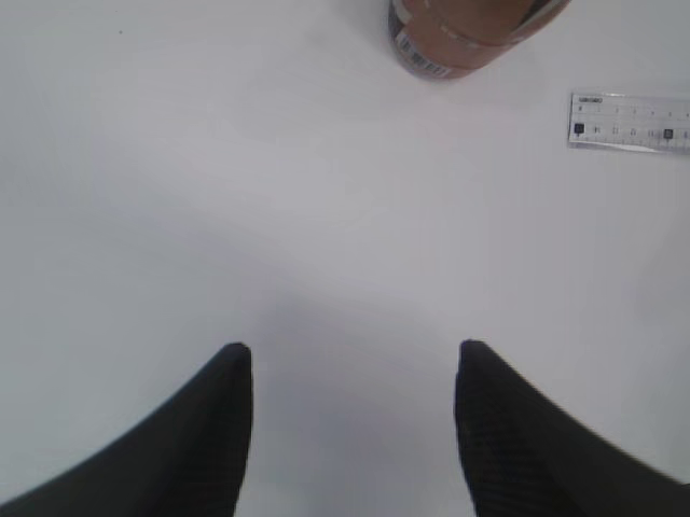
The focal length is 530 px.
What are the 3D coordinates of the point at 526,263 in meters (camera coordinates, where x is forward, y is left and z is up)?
(0.284, -0.097, -0.012)

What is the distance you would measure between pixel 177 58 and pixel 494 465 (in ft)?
0.731

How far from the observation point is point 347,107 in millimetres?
263

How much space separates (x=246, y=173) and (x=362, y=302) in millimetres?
86

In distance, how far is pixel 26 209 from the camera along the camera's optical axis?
24.0 centimetres

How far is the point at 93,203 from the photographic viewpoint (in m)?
0.245

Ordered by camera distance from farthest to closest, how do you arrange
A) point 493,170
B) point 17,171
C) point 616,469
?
point 493,170, point 17,171, point 616,469

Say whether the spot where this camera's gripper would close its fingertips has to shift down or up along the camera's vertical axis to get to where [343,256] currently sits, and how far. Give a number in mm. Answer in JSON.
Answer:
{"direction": "up", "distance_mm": 24}

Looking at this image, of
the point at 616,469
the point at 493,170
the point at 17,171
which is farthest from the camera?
the point at 493,170

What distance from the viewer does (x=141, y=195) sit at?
24.8 centimetres

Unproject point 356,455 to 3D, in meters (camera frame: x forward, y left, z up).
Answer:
(0.273, -0.005, -0.110)

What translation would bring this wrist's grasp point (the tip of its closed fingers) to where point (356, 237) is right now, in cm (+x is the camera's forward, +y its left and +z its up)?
(14.7, -0.3, 3.4)

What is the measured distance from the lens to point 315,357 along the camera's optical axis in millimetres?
267

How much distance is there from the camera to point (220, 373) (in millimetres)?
101

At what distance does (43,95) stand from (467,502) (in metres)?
0.289

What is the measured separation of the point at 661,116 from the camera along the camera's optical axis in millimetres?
290

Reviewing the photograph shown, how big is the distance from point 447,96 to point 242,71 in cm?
10.3

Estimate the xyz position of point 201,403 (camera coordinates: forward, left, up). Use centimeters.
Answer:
(9.0, 2.4, -2.7)

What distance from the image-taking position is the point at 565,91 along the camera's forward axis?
0.282 meters

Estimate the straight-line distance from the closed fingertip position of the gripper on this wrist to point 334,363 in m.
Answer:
0.152

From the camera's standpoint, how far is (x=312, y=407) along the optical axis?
10.55 inches

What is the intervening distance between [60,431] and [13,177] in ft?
0.388

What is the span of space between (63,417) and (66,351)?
3.1 centimetres

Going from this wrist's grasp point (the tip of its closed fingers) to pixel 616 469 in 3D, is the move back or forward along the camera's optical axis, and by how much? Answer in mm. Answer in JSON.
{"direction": "back", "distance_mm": 49}

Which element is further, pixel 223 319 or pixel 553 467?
pixel 223 319

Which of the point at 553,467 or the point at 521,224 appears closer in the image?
the point at 553,467
